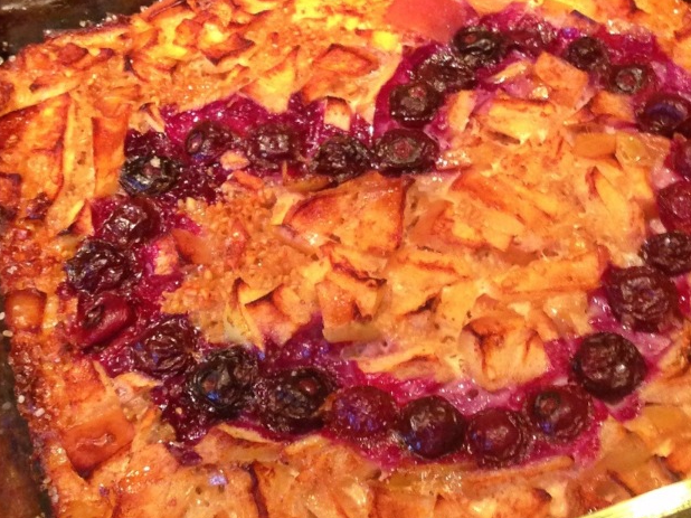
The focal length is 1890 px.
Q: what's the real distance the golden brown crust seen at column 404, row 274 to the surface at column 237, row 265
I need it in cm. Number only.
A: 4
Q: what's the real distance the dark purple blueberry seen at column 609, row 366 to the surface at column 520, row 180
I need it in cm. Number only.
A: 6
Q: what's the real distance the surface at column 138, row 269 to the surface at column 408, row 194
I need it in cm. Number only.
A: 7
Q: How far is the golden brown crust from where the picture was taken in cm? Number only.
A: 46
